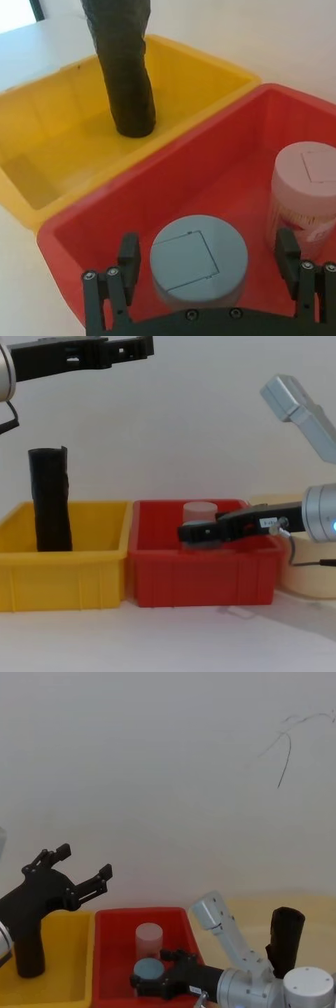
Q: What's the straight distance from the grey-lidded jar seen at [198, 258] over to the surface at [19, 64]? [centimeters]
A: Just about 52.0 centimetres.
Q: Not the pixel distance, the real one: how far is the pink-lidded jar seen at [309, 192] from the surface at [34, 120]? [centimeters]
A: That's roughly 29.6 centimetres.
Q: Camera distance of the pink-lidded jar seen at [309, 192]? [centimeters]
A: Looks like 18.9 centimetres.
Q: What distance separates the surface at [27, 116] from the camera? [centimeters]
A: 35.7 centimetres.
Q: Report the depth value at the grey-lidded jar seen at [198, 258]. [centimeters]
A: Estimated at 16.7 centimetres.
